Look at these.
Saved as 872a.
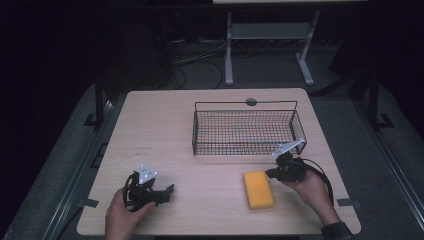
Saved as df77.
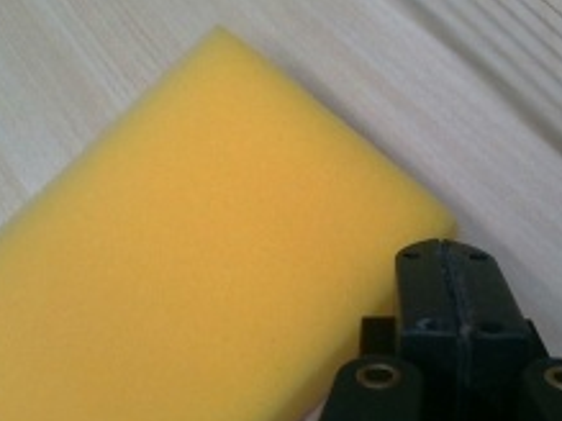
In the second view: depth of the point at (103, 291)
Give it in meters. 0.133 m
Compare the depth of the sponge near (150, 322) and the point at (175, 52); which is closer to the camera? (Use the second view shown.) the sponge near (150, 322)
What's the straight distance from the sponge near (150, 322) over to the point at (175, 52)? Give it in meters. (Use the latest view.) 0.080 m
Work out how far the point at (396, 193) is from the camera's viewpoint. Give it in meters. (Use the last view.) 0.125 m
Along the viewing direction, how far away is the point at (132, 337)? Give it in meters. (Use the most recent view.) 0.128 m
